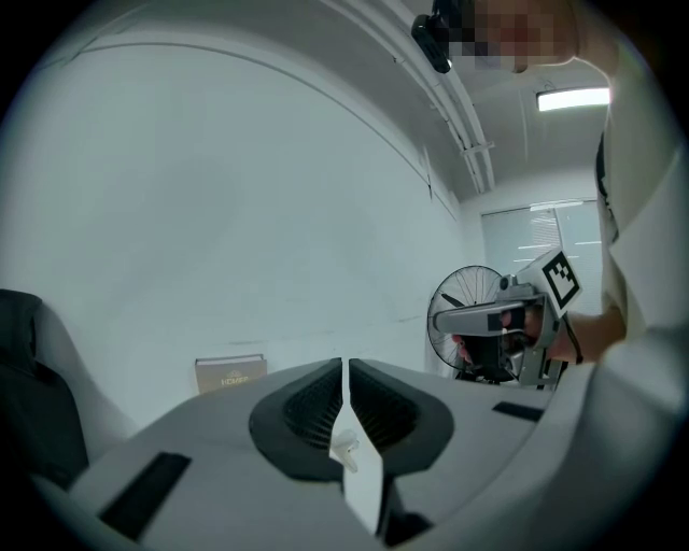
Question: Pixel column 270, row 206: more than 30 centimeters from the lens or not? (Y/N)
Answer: Y.

